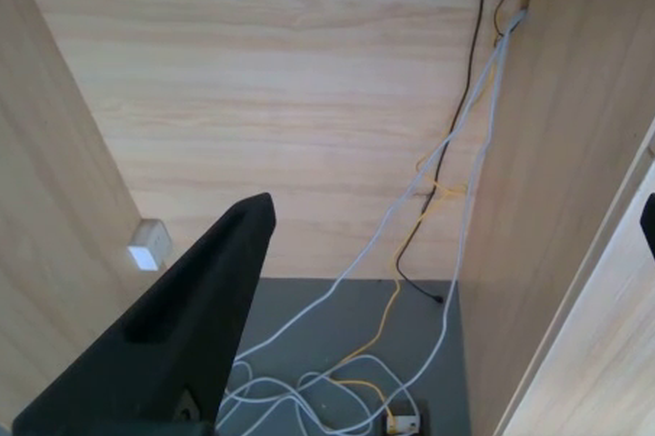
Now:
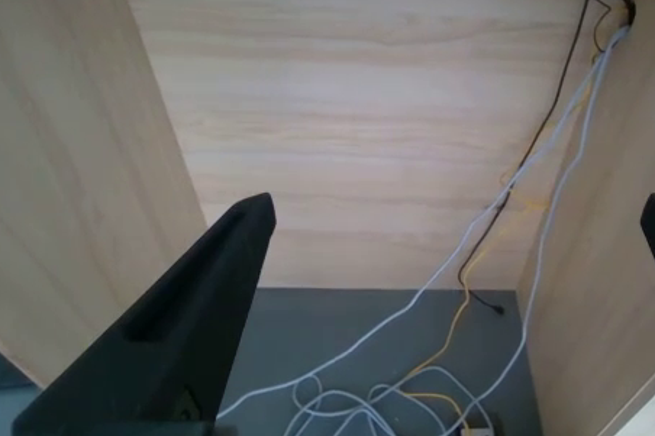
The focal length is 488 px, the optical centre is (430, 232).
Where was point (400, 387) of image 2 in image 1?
[330, 374]
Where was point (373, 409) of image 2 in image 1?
[300, 396]
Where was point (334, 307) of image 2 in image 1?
[273, 295]
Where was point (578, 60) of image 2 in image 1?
[482, 44]
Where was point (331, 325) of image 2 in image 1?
[268, 312]
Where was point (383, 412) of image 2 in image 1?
[310, 398]
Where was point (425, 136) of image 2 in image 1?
[343, 123]
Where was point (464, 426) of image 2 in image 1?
[388, 413]
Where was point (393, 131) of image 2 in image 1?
[310, 117]
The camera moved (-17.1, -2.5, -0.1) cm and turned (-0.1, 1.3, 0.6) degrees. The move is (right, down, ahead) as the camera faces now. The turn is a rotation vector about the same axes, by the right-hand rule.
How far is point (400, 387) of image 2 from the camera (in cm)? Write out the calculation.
In image 1: (330, 374)
Lens distortion: small
Corrected for the turn = (330, 374) rotated by (0.1, -1.3, -0.6) degrees = (320, 375)
Parallax in x = 320 − 400 = -80 px
Pixels from centre = 320 − 430 = -110 px
Depth = (focal length × move right − pixels from centre × move ahead) / parallax = (488 × (-17.1) − (-110) × (-0.1)) / (-80) = (-8344.8 − 11) / (-80) = -8355.8 / (-80) = 104.4 cm
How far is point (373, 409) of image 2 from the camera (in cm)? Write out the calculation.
In image 1: (300, 396)
Lens distortion: small
Corrected for the turn = (300, 396) rotated by (0.1, -1.3, -0.6) degrees = (290, 397)
Parallax in x = 290 − 373 = -83 px
Pixels from centre = 290 − 430 = -140 px
Depth = (focal length × move right − pixels from centre × move ahead) / parallax = (488 × (-17.1) − (-140) × (-0.1)) / (-83) = (-8344.8 − 14) / (-83) = -8358.8 / (-83) = 100.7 cm
